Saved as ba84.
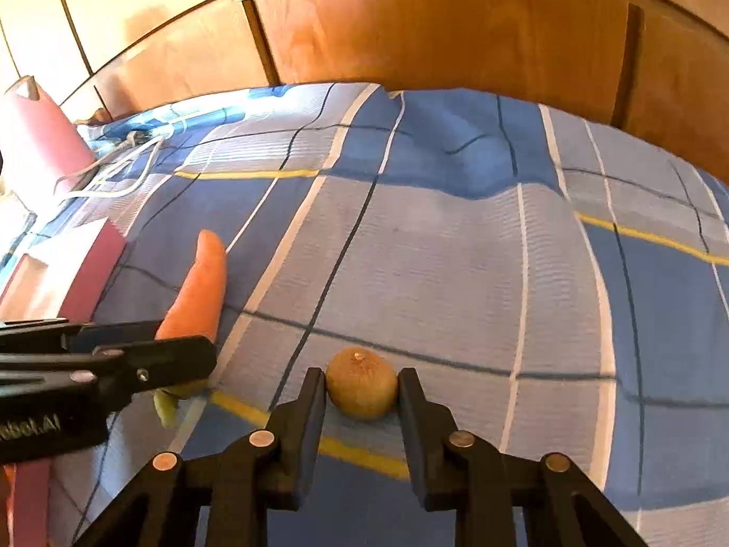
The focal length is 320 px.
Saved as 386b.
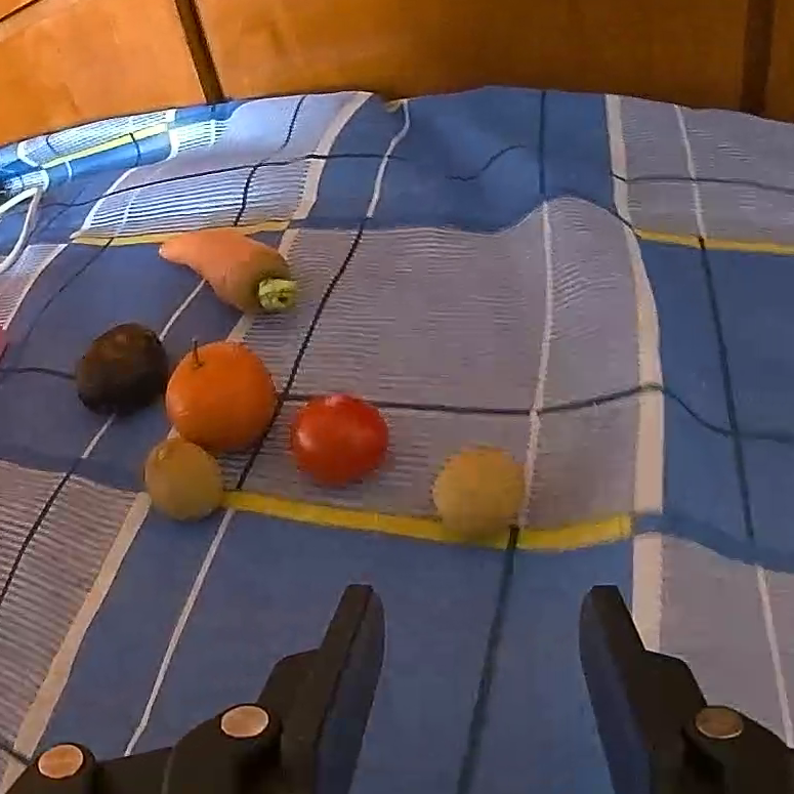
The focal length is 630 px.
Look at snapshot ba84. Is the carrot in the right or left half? left
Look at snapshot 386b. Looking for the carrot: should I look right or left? left
